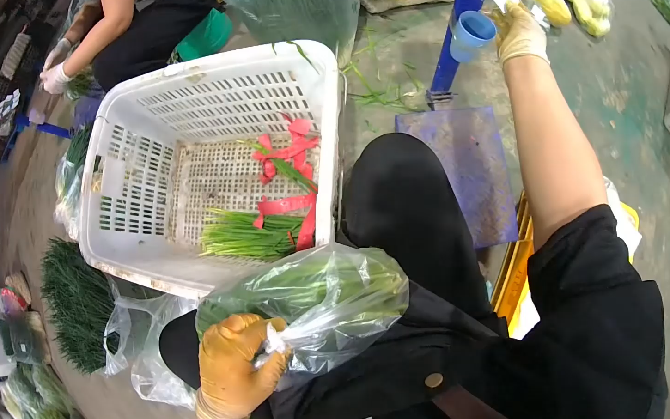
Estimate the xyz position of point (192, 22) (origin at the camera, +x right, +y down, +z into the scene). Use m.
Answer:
(-0.478, -0.580, 0.681)

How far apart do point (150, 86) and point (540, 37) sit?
0.791 meters

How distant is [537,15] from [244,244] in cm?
122.9

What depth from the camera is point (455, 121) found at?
680 millimetres

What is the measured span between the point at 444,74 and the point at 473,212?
0.354 metres

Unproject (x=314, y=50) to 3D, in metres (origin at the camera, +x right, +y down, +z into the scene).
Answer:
(-0.043, -0.285, 0.457)

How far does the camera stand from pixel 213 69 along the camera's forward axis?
527 mm

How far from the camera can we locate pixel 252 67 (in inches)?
20.74

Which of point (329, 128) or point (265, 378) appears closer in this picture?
point (265, 378)

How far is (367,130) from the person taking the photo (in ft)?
2.601

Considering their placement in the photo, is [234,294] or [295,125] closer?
[234,294]

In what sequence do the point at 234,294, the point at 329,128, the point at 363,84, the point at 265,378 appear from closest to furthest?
the point at 265,378 < the point at 234,294 < the point at 329,128 < the point at 363,84

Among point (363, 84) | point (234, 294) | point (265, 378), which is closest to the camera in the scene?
point (265, 378)

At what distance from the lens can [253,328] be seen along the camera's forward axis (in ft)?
0.862

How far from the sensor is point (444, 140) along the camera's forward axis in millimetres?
674

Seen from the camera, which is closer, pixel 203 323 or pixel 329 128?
pixel 203 323

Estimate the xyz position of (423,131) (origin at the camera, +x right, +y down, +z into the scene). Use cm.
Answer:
(22.4, -19.7, 68.3)

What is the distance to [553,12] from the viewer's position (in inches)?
23.65

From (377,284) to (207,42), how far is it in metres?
1.065

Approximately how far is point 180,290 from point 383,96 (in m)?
0.726

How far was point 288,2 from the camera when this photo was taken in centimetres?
53.3

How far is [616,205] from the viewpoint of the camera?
0.422m

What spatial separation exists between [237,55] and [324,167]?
31.8 cm
